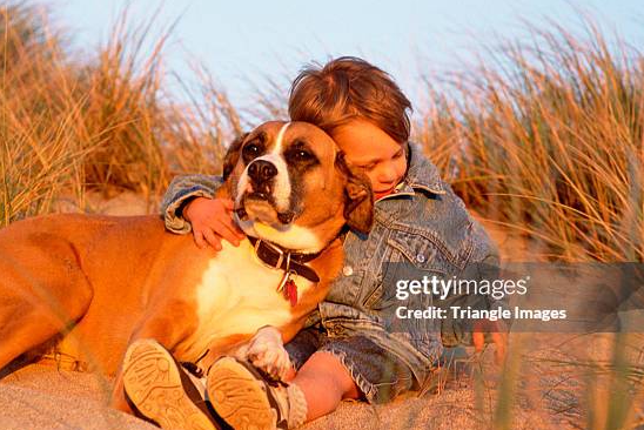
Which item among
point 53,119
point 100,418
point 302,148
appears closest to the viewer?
point 100,418

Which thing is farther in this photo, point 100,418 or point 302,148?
point 302,148

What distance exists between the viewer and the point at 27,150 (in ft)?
19.2

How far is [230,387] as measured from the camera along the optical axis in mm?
3001

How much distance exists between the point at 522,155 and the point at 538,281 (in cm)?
108

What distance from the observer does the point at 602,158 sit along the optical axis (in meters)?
5.77

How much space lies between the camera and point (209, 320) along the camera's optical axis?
12.5ft

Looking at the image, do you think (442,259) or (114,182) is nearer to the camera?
(442,259)

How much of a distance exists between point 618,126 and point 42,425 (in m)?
4.06

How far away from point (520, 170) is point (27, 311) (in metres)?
3.48

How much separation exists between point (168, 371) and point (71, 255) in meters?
1.33

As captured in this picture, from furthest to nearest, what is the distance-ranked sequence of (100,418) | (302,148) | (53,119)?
(53,119)
(302,148)
(100,418)

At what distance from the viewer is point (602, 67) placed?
20.9 feet

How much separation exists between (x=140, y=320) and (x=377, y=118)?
4.52 ft

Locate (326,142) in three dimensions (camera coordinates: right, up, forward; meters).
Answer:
(0.02, 0.31, 3.95)

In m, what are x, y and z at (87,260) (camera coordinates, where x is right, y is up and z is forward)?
(-1.07, -0.21, 4.20)

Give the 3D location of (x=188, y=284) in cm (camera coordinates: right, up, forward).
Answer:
(-55, -29, 377)

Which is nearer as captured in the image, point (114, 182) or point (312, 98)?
point (312, 98)

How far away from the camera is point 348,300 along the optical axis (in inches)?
162

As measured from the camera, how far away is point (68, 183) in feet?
21.0

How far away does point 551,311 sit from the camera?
4.88 m

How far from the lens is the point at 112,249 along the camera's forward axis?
13.8 ft

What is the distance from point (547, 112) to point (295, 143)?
9.59 feet
